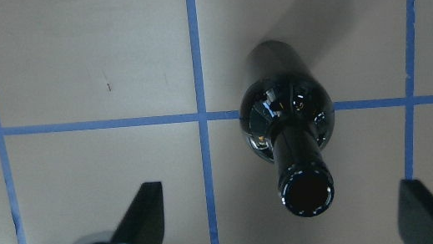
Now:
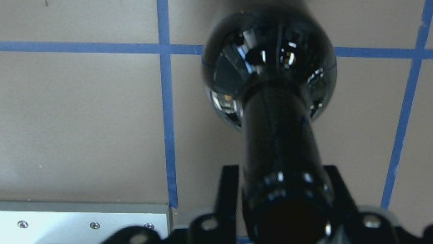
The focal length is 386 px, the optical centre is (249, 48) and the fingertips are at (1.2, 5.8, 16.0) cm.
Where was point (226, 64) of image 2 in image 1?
[256, 115]
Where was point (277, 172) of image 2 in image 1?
[295, 164]
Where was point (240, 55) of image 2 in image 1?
[265, 107]
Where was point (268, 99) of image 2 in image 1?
[286, 129]
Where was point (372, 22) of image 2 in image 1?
[366, 78]
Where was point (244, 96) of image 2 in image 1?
[271, 134]
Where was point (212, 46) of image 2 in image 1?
[245, 104]
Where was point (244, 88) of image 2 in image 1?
[270, 127]
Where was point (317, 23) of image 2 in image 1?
[317, 81]
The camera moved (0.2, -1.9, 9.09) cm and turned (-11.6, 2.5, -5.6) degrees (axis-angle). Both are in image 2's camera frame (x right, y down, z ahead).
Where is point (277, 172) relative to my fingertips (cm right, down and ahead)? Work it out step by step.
Match in image 1: (295, 164)
Lens distortion: small
With the camera's turn undone = (295, 164) rotated by (11.6, -2.5, 5.6) degrees = (269, 85)
Disparity in y = 85 - 172 = -87 px
Pixels from centre = 85 - 48 = 37 px
Depth = (focal length * move down - pixels from centre * move ahead) / disparity = (386 * (-1.9) - 37 * 9.09) / (-87) = (-733.4 - 336.33) / (-87) = -1069.73 / (-87) = 12.3 cm
Right of the camera = (x - centre x) * depth / focal length = (277 - 249) * 12.3 / 386 = 0.9 cm
Down from the camera = (y - centre y) * depth / focal length = (172 - 48) * 12.3 / 386 = 4.0 cm
From the fingertips = (right, down, depth) - fingertips = (0.9, 4.0, 12.3) - (1.2, 5.8, 16.0) = (-0.3, -1.8, -3.7) cm
Is that point where the fingertips would close? no
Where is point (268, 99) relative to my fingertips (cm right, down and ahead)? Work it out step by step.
Match in image 1: (286, 129)
Lens distortion: small
With the camera's turn undone = (286, 129) rotated by (11.6, -2.5, 5.6) degrees = (264, 52)
Disparity in y = 52 - 99 = -47 px
Pixels from centre = 52 - 48 = 4 px
Depth = (focal length * move down - pixels from centre * move ahead) / disparity = (386 * (-1.9) - 4 * 9.09) / (-47) = (-733.4 - 36.36) / (-47) = -769.76 / (-47) = 16.4 cm
Right of the camera = (x - centre x) * depth / focal length = (268 - 249) * 16.4 / 386 = 0.8 cm
Down from the camera = (y - centre y) * depth / focal length = (99 - 48) * 16.4 / 386 = 2.2 cm
From the fingertips = (right, down, depth) - fingertips = (0.8, 2.2, 16.4) - (1.2, 5.8, 16.0) = (-0.4, -3.6, 0.4) cm
Is that point where the fingertips would close? no
